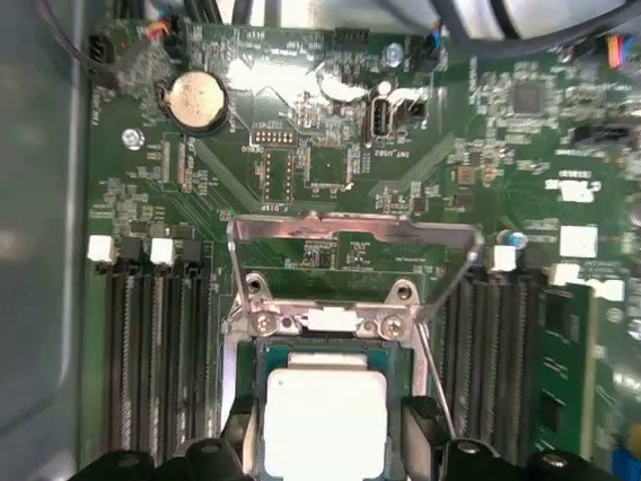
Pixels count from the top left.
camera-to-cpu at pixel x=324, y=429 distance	0.155 m.
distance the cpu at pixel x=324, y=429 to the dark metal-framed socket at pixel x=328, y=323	0.036 m.
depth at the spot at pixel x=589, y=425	0.141 m.
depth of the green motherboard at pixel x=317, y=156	0.168 m.
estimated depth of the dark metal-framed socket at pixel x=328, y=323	0.162 m.
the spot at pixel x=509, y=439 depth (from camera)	0.171 m.
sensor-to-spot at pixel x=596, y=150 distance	0.174 m.
